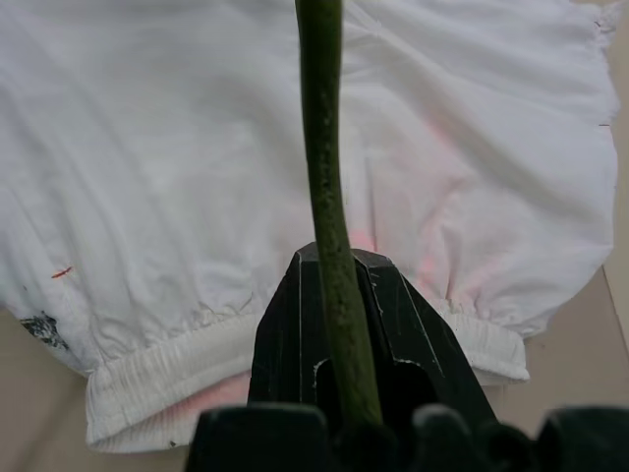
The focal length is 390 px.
From where the picture was taken, the point at 48,166 is about 6.7 inches away.
In camera coordinates, the point at 130,189 has a depth of 7.3 inches.
Taking depth into account, the point at 130,189 and the elastic waistband at 177,380 are 3.6 inches apart.
Looking through the camera, the elastic waistband at 177,380 is about 6.1 inches away.
